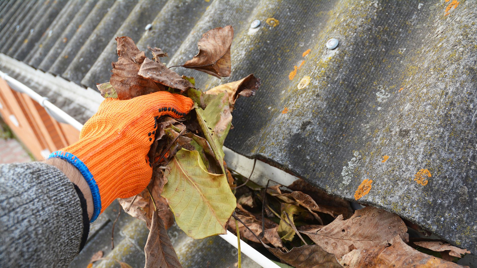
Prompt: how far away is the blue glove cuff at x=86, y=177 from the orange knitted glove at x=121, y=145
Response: About 5.5 cm.

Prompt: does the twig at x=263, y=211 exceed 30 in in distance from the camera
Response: No.

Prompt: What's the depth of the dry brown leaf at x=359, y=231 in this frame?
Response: About 38.5 cm.

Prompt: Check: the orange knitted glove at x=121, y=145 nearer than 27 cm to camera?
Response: No.

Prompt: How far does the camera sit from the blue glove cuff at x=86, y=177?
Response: About 34.1 cm.

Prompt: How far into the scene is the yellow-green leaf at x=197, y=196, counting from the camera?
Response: About 37.2 cm.

